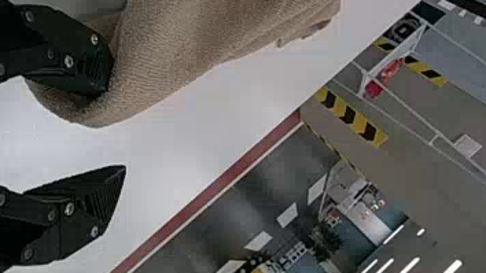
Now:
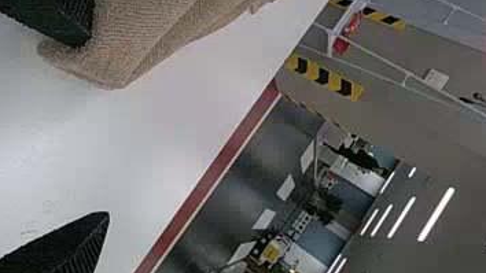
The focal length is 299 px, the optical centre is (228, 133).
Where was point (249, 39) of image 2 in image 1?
[270, 73]
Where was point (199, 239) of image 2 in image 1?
[189, 245]
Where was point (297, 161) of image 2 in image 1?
[305, 191]
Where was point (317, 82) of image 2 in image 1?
[342, 120]
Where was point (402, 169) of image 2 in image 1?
[411, 226]
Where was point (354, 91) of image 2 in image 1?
[378, 138]
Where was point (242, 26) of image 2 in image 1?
[265, 59]
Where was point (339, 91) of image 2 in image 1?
[362, 134]
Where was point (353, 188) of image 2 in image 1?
[356, 231]
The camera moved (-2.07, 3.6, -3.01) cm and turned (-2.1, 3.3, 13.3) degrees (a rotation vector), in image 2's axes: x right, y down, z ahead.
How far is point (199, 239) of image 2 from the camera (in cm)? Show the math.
In image 1: (189, 245)
Lens distortion: small
Without the rotation = (189, 245) rotated by (2.1, -3.3, -13.3) degrees = (198, 241)
Shift in y = 241 − 239 = 2 px, too small to triangulate
Depth by eye ≈ 387.1 cm
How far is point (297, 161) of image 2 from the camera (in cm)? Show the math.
In image 1: (305, 191)
Lens distortion: small
Without the rotation = (305, 191) rotated by (2.1, -3.3, -13.3) degrees = (296, 162)
Shift in x = 296 − 297 = -1 px, too small to triangulate
Depth by eye ≈ 668.5 cm
